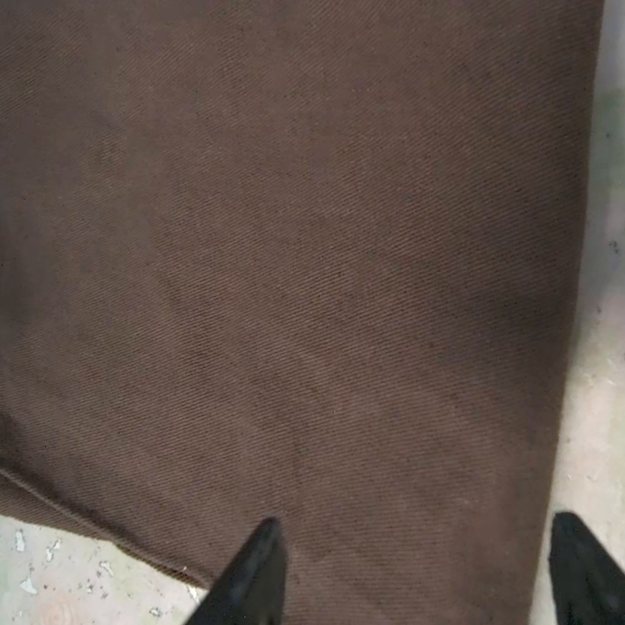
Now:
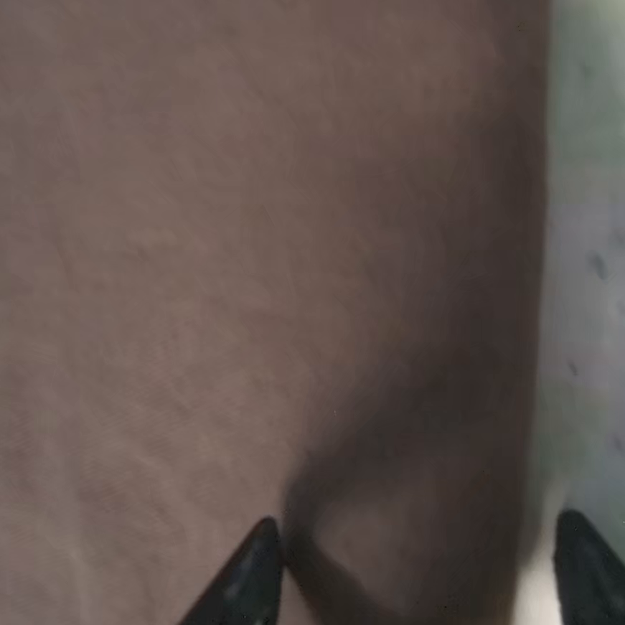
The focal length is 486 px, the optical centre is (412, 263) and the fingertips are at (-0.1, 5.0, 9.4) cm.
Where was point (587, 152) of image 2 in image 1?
[608, 181]
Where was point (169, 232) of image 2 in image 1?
[345, 207]
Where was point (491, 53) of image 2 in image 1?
[566, 120]
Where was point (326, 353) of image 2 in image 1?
[449, 282]
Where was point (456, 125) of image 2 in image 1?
[544, 155]
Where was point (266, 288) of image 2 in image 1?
[413, 242]
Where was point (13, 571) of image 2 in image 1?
[181, 441]
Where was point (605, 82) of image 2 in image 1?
[618, 142]
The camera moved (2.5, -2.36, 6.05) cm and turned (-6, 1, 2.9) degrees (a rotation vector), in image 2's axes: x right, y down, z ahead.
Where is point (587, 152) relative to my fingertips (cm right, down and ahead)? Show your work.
Same point in image 1: (608, 181)
Lens distortion: small, but non-square pixels can throw off triangulation
Depth by eye ≈ 8.4 cm
Right of the camera = (x − centre x) × depth / focal length = (587 − 412) × 8.4 / 486 = 3.0 cm
Down from the camera = (y − centre y) × depth / focal length = (152 − 263) × 8.4 / 486 = -1.9 cm
Offset = (right, down, depth) − fingertips = (3.0, -1.9, 8.4) − (-0.1, 5.0, 9.4) = (3.1, -6.9, -1.0) cm
Is that point where the fingertips would close? no
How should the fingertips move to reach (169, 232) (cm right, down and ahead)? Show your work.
Same point in image 1: (345, 207)
Lens distortion: small
Corrected for the turn = (345, 207) rotated by (6, -1, -2.9) degrees = (331, 158)
Disparity in x = 331 − 169 = 162 px
Pixels from centre = 331 − 412 = -81 px
Depth = (focal length × move right − pixels from centre × move ahead) / disparity = (486 × 2.5 − (-81) × 6.05) / 162 = (1215 − (-490.05)) / 162 = 1705.05 / 162 = 10.5 cm
Right of the camera = (x − centre x) × depth / focal length = (169 − 412) × 10.5 / 486 = -5.2 cm
Down from the camera = (y − centre y) × depth / focal length = (232 − 263) × 10.5 / 486 = -0.7 cm
Offset = (right, down, depth) − fingertips = (-5.2, -0.7, 10.5) − (-0.1, 5.0, 9.4) = (-5.1, -5.7, 1.1) cm
Is that point where the fingertips would close? no
